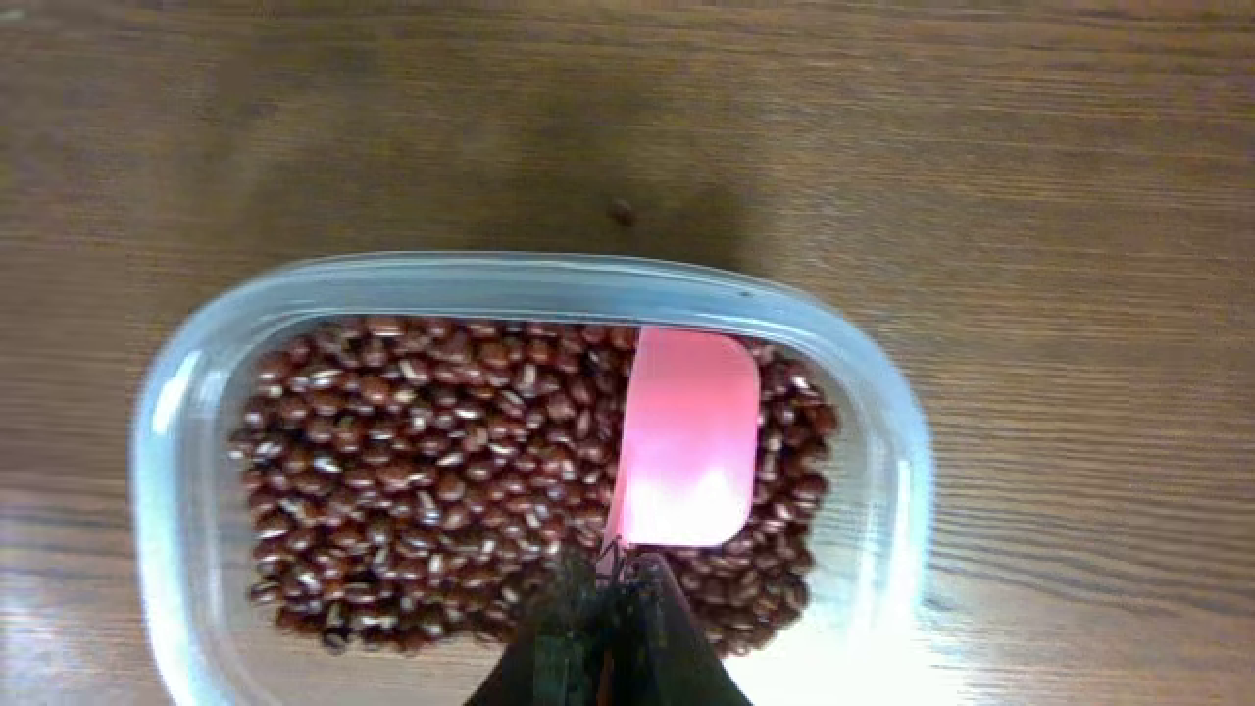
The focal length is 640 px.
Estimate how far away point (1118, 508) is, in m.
0.21
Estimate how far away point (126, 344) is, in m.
0.20
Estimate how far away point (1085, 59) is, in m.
0.18
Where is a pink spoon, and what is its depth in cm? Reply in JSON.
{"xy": [691, 422], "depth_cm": 11.5}
